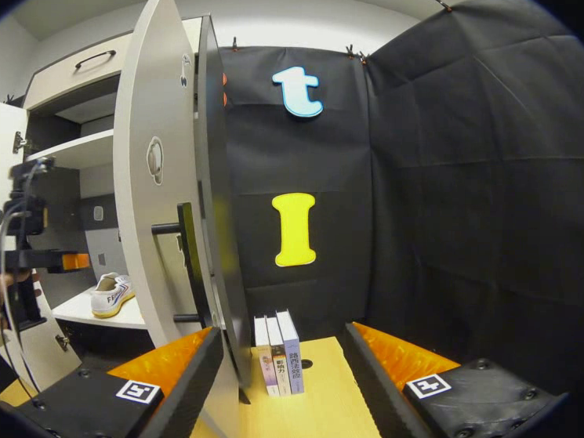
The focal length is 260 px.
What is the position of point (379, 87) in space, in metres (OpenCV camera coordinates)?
(0.399, -0.659, 0.928)

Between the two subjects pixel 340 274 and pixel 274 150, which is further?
pixel 340 274

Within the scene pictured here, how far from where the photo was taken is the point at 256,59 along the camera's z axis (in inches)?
35.42

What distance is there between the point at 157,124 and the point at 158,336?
0.763 ft

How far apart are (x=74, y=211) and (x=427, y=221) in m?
1.181

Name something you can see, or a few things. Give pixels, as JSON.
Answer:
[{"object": "table", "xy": [308, 437]}]

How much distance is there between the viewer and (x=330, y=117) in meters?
0.991

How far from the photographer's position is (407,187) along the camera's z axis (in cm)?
87.4

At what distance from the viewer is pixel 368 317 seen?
1121 mm

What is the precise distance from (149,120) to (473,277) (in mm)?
852

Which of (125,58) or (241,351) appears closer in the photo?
(125,58)

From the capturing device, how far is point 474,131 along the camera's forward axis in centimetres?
54.4

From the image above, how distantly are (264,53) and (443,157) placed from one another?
2.949ft

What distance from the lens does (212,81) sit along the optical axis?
46.3cm

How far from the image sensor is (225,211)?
56.7 centimetres

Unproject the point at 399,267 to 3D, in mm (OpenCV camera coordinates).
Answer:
(440, 224, 946)

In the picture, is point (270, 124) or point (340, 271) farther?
point (340, 271)

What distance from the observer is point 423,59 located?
25.19 inches
